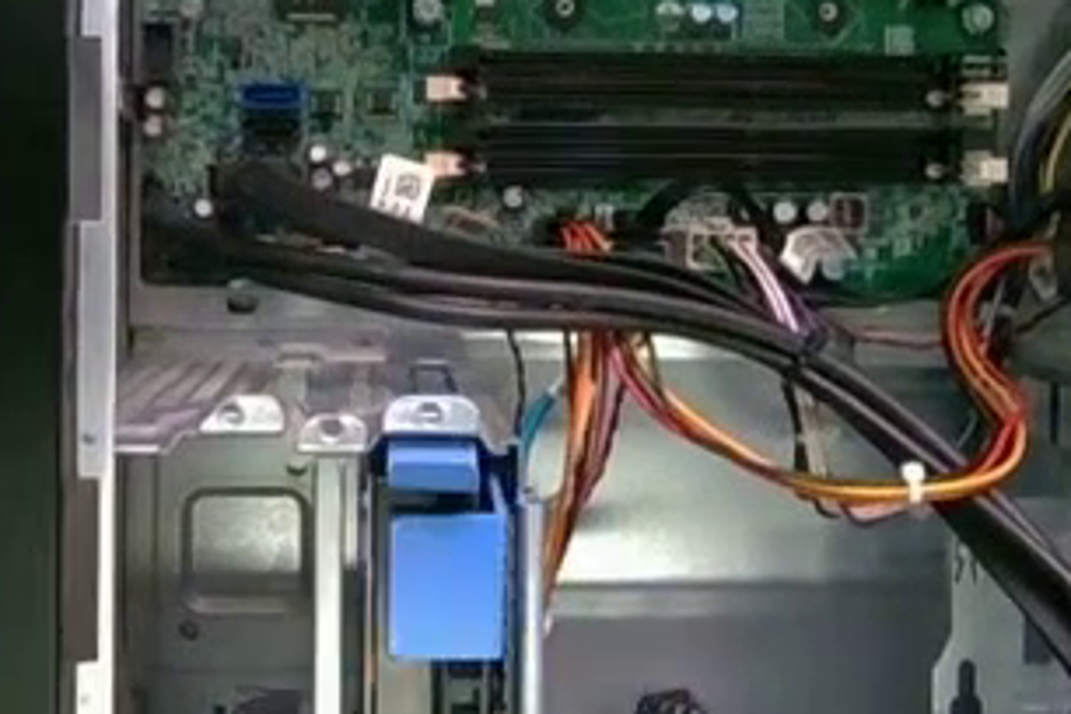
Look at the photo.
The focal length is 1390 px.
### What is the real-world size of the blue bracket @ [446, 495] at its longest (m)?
I'd say 0.040 m.

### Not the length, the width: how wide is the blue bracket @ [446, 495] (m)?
My estimate is 0.022 m.

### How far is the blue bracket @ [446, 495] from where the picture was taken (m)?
Its depth is about 0.254 m.

